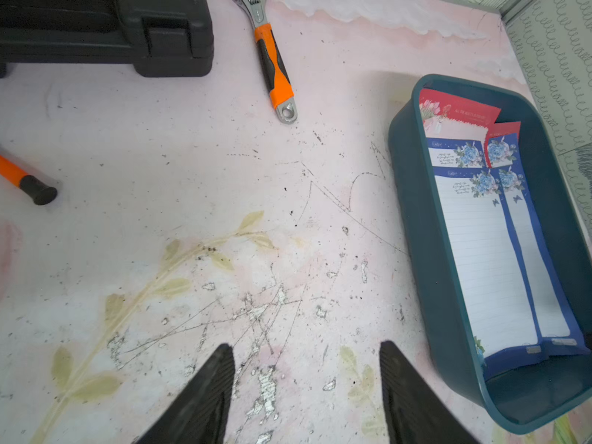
If a plate must go to the right of both the orange-handled wrench located at (278, 84) and the orange-and-black tool handle located at (31, 182) in the image, which one must it go beside, the orange-handled wrench located at (278, 84) or the orange-and-black tool handle located at (31, 182)? -> the orange-handled wrench
If a robot cleared objects in order of distance from the camera, nearest first, would the orange-handled wrench located at (278, 84) be cleared before the orange-and-black tool handle located at (31, 182)? -> no
Should a person facing the camera turn right to look at the black tool case located at (154, 34)? -> yes
Does the orange-handled wrench located at (278, 84) fail to be farther from the lens than the orange-and-black tool handle located at (31, 182)? -> no
Scanning the photo from top to bottom, which of the orange-handled wrench located at (278, 84) or the orange-and-black tool handle located at (31, 182) would you reach last? -> the orange-and-black tool handle
